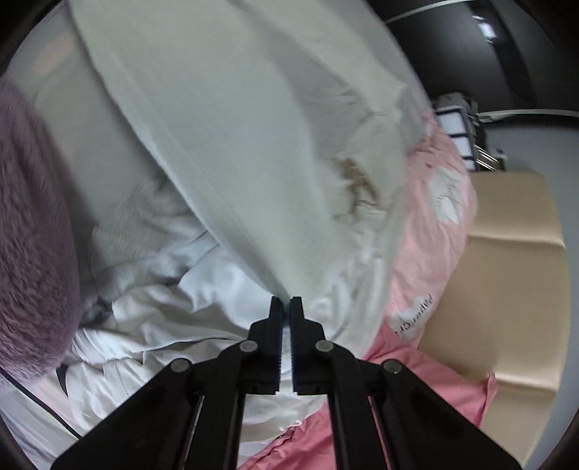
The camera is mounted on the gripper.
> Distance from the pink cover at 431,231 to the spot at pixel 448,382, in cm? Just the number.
32
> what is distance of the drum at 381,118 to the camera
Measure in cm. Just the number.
no drum visible
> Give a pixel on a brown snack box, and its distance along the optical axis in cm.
not visible
